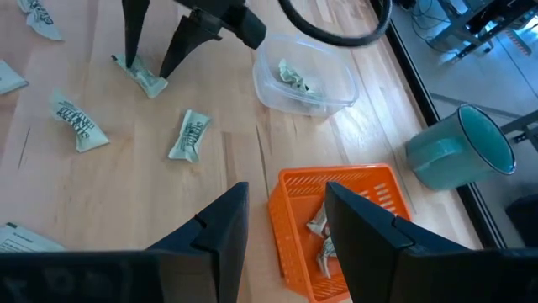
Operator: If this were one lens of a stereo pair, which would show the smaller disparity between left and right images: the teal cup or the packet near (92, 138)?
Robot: The teal cup.
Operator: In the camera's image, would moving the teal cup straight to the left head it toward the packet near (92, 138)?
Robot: Yes.
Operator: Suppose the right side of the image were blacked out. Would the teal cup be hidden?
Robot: Yes.
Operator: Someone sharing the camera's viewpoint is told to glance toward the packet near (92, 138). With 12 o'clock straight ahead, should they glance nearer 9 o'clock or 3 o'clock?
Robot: 9 o'clock.
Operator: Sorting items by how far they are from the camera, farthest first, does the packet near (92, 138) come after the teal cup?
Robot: Yes.
